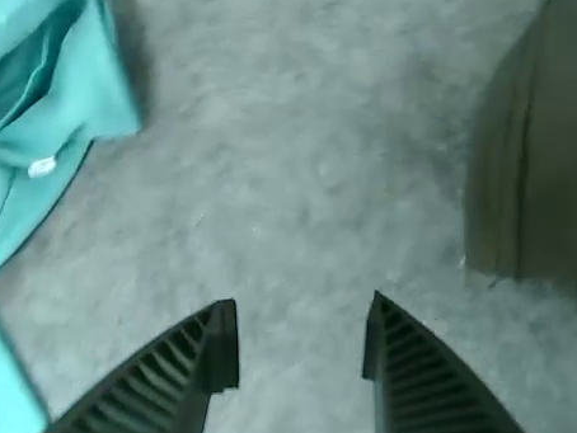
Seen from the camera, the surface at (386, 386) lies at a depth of 10.3cm.
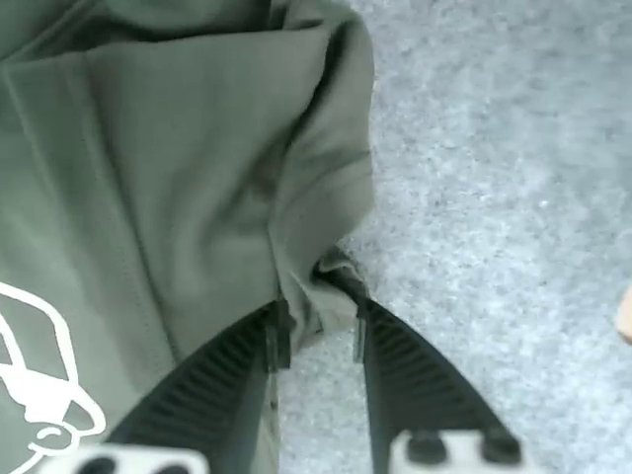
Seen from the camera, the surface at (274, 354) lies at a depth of 12.3cm.
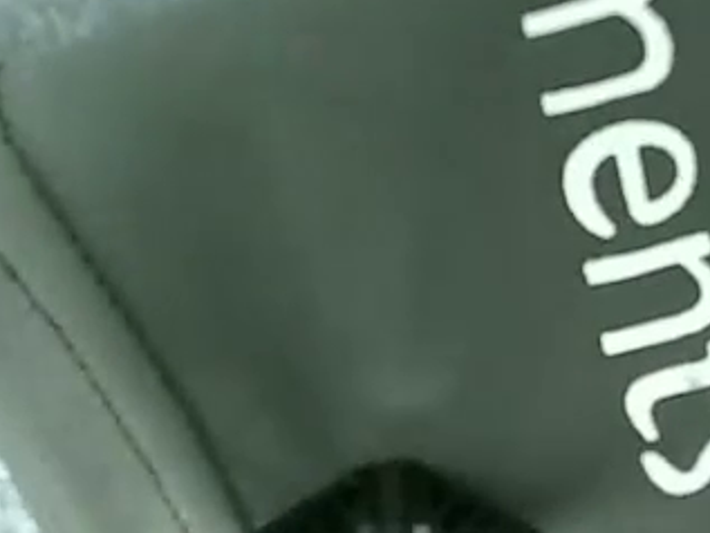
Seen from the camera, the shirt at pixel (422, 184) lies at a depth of 12.2cm.
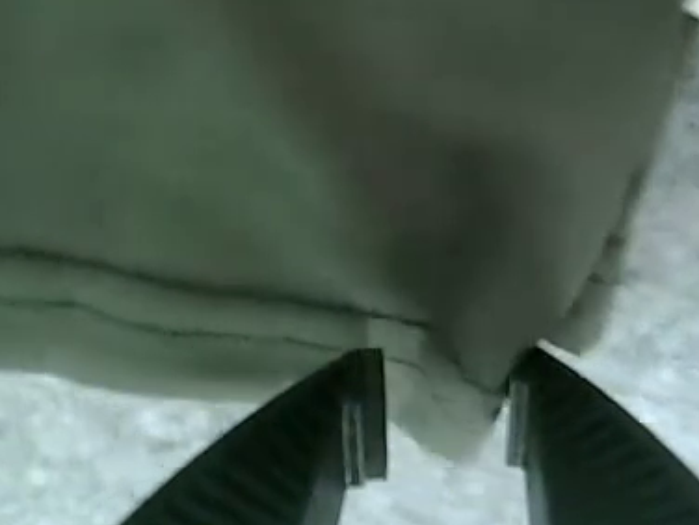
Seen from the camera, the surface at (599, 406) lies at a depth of 11.6cm.
